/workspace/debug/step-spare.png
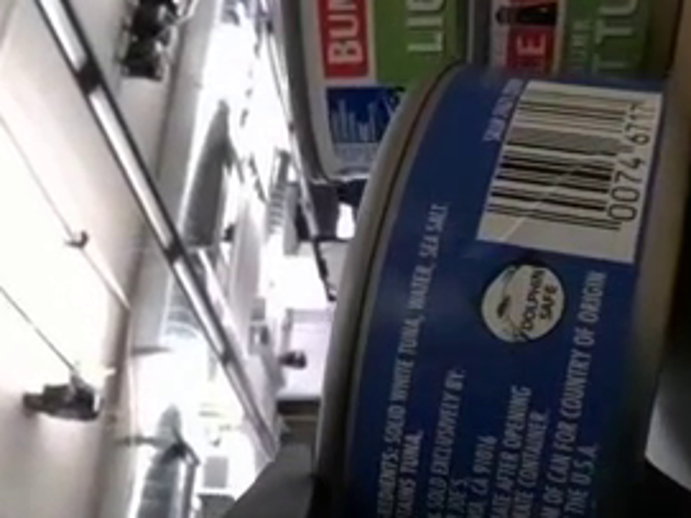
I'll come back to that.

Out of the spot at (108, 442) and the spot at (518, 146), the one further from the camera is the spot at (108, 442).
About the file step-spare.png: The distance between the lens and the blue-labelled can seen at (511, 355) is 0.09 meters.
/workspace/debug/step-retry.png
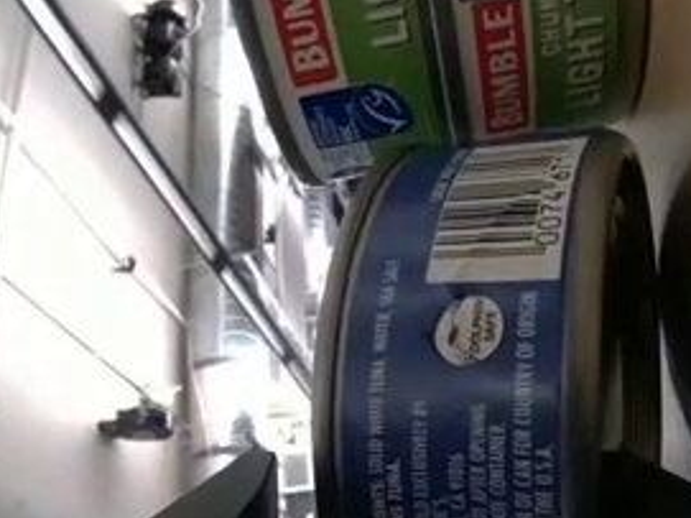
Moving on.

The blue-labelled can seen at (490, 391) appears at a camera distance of 0.10 meters.
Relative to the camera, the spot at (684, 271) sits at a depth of 0.13 meters.
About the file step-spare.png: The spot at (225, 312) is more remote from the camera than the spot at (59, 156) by 0.91 meters.
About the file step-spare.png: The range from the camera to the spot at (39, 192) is 3.94 meters.
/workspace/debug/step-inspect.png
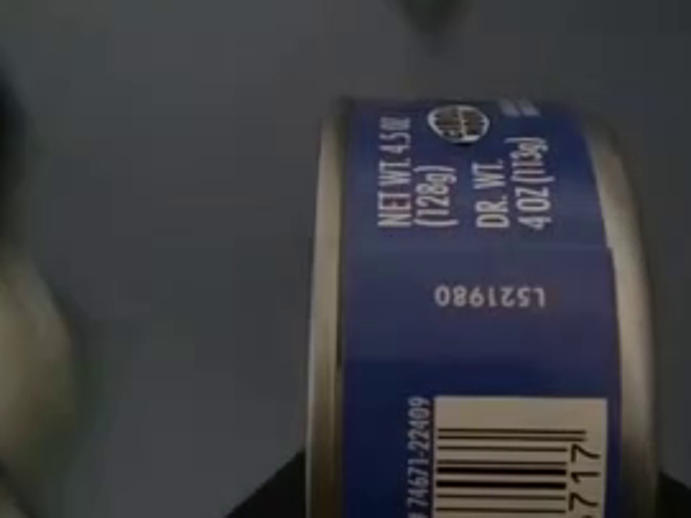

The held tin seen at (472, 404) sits 0.08 meters from the camera.
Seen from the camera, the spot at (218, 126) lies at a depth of 0.37 meters.
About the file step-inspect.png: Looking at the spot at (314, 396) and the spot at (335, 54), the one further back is the spot at (335, 54).
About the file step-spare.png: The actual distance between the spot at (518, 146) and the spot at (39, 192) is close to 4.11 meters.
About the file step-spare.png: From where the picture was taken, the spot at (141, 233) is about 4.78 meters away.
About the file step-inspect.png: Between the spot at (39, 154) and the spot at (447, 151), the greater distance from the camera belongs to the spot at (39, 154).
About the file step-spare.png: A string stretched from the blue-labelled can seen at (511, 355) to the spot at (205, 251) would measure 4.82 meters.
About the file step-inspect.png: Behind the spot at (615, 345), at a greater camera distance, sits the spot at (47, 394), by 0.29 meters.
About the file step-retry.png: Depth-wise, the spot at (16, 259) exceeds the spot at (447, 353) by 3.43 meters.
